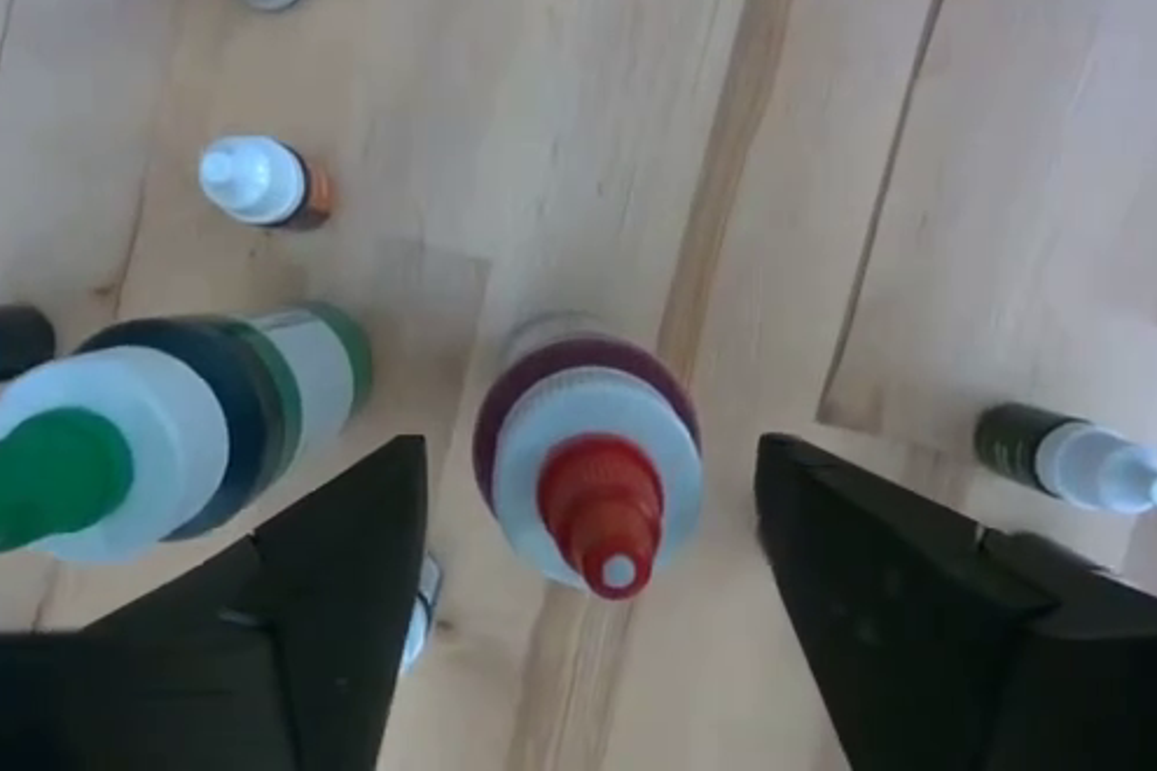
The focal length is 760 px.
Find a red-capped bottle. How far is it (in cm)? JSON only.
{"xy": [583, 466], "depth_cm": 8.7}
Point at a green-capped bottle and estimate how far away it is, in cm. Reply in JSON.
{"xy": [120, 445], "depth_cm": 9.2}
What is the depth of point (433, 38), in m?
0.182
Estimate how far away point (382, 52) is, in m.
0.183
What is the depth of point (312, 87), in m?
0.183
